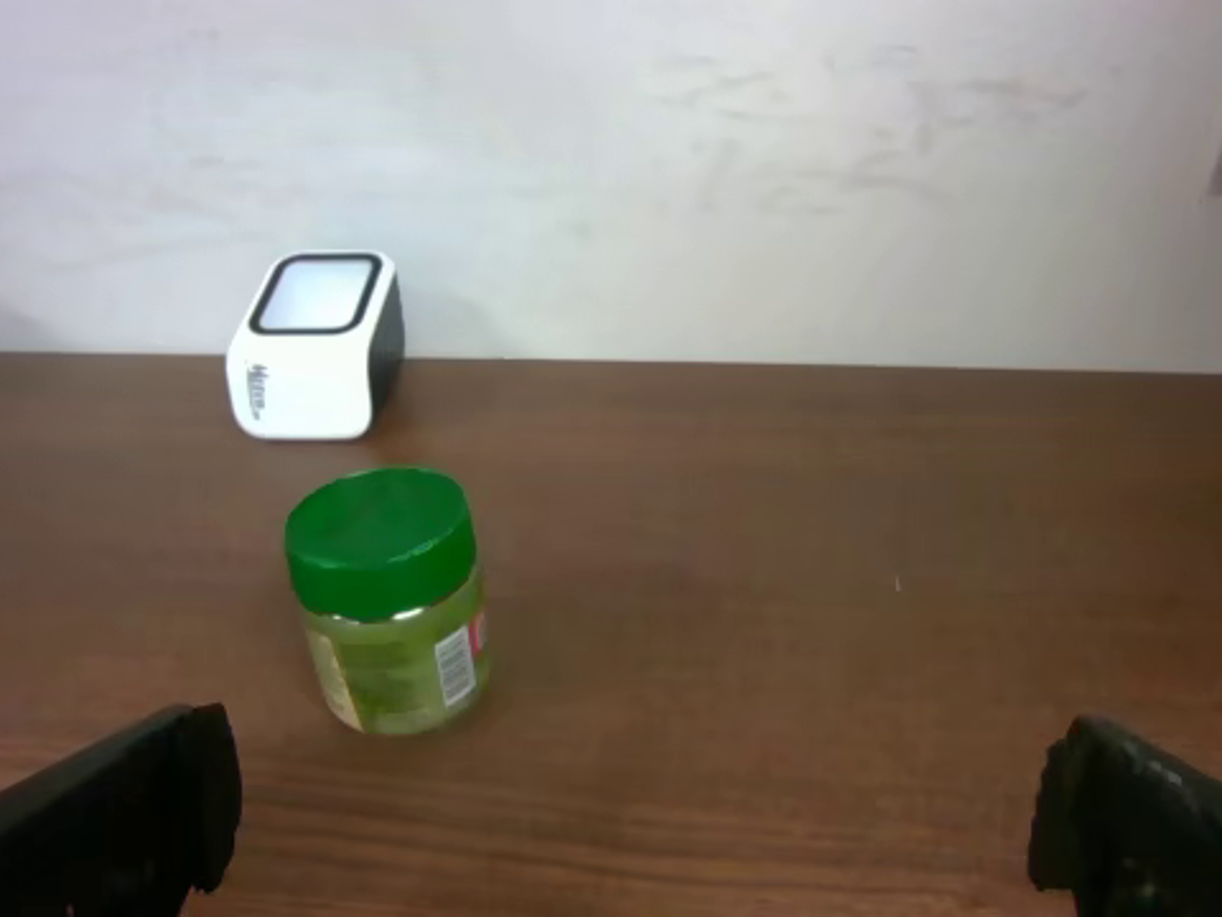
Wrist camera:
### The jar at [380, 531], length end to end in mm? Just the number.
100

### From this photo, how wide is the jar at [380, 531] in mm? Just the number.
63

### distance from the barcode at [454, 653] to the jar at [380, 531] in mm? Just the number.
54

